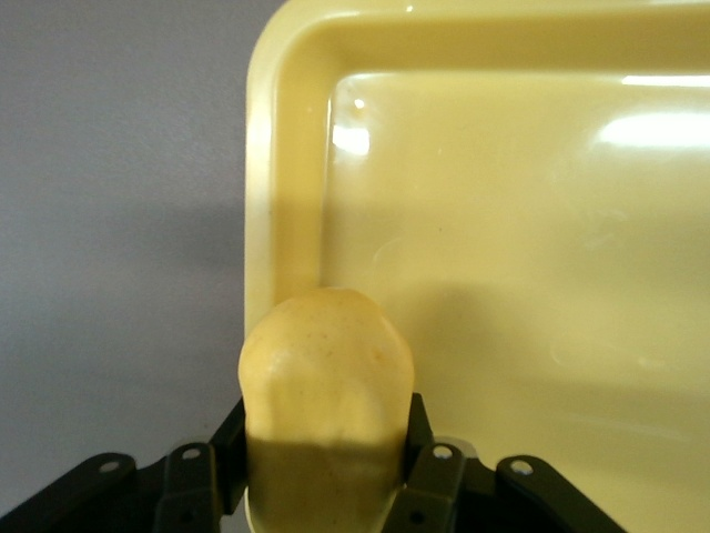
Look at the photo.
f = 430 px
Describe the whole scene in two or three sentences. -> A glossy yellow tray with a raised rim and a rounded corner lies on a plain grey surface. At the bottom, two black gripper fingers are on either side of a pale yellow, rounded object that looks like a potato. Bright light reflects off the tray, and soft shadows fall across the scene.
From the potato at [325, 400], how far is point [655, 361] in cm? Spell it out. -> fourteen centimetres
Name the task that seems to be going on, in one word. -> Grasping
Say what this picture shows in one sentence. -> A black gripper holds a smooth, yellowish, potato-like object over the edge of a shiny yellow tray on a grey surface.
How far away from the viewer does point [655, 361] sit in cm? Spell it out. -> seventeen centimetres
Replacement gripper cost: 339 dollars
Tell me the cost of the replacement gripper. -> 339 dollars
Tell me if point [482, 430] is farther away than the potato at [325, 400]. -> yes
